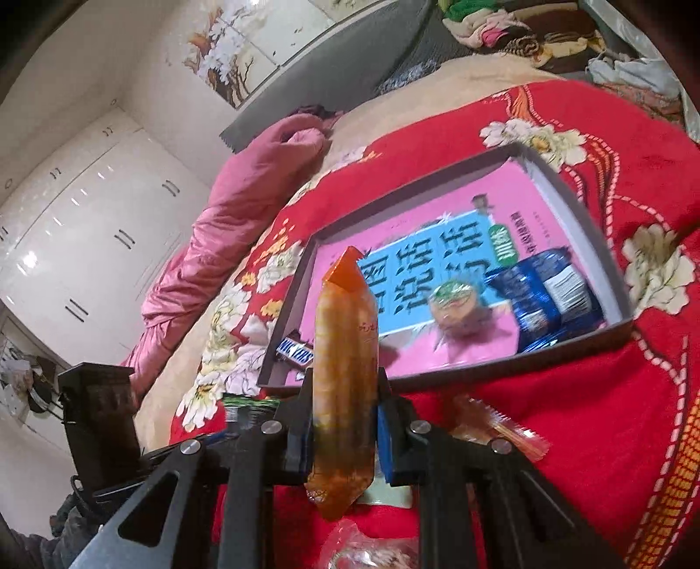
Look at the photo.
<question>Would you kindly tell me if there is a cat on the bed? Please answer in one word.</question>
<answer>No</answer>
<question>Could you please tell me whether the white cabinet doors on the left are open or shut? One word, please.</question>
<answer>Shut</answer>
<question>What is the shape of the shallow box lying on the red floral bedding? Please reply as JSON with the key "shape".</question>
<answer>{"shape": "rectangular"}</answer>
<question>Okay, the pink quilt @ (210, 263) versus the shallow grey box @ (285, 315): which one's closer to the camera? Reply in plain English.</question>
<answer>The shallow grey box, by the look of it.</answer>
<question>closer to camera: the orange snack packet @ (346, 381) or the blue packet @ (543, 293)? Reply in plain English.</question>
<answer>That's the orange snack packet.</answer>
